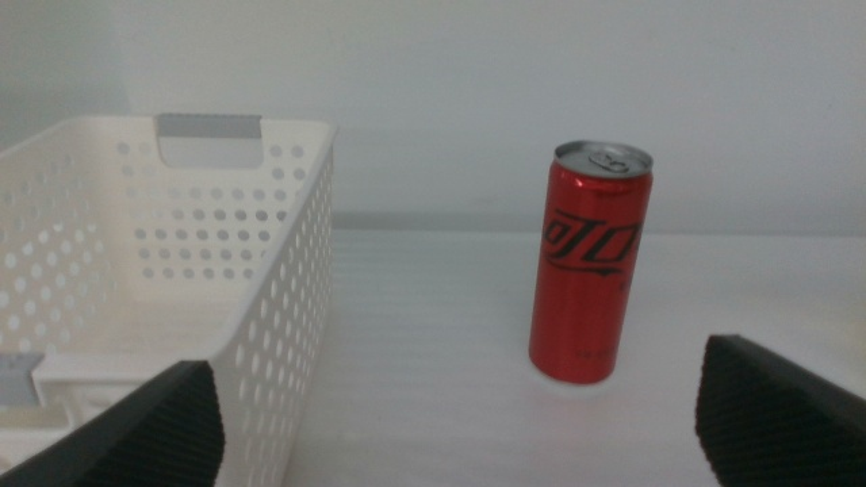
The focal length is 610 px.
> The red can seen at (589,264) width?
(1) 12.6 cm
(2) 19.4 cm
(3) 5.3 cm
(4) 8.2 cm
3
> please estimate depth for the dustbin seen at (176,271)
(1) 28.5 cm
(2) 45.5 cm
2
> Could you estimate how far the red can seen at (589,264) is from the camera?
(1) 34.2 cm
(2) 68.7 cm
1
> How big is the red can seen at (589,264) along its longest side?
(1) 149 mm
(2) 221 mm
1
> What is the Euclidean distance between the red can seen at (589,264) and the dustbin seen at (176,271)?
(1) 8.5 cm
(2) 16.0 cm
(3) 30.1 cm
3
